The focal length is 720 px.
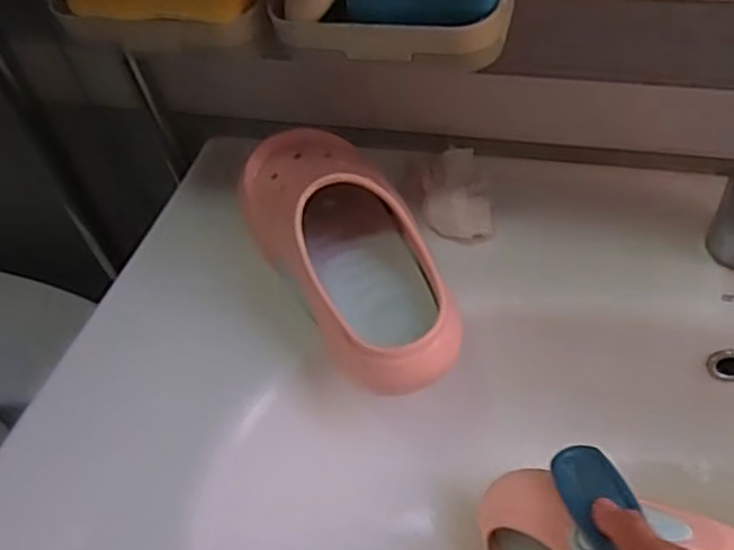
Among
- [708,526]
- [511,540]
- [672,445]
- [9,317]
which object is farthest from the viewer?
[9,317]

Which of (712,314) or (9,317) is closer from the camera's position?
(712,314)

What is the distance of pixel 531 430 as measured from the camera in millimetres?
505

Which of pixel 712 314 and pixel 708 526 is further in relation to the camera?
pixel 712 314

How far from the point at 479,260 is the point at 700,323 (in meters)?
0.170

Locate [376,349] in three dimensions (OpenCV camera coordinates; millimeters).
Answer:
(7, 41, 402)

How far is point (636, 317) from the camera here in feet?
1.656

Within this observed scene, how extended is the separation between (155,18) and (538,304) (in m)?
0.301

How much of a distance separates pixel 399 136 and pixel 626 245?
0.186 meters

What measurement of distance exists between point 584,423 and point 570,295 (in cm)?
9.4

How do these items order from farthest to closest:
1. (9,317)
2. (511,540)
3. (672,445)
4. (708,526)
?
(9,317) → (672,445) → (511,540) → (708,526)

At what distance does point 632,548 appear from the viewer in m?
0.341

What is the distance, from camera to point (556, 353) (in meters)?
0.507

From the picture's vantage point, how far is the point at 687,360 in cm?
49.6

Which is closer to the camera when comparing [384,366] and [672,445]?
[384,366]

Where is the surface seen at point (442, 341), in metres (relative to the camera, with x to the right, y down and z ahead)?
(0.045, 0.038, 0.413)

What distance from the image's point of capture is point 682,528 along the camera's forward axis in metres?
0.401

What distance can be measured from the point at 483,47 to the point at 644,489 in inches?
13.37

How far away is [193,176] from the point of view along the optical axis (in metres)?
0.578

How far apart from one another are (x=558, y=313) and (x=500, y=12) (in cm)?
23.0

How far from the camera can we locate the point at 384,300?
17.16 inches

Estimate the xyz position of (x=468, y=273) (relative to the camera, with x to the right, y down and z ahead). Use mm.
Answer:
(72, -1, 491)

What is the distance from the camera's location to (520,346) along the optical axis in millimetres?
501
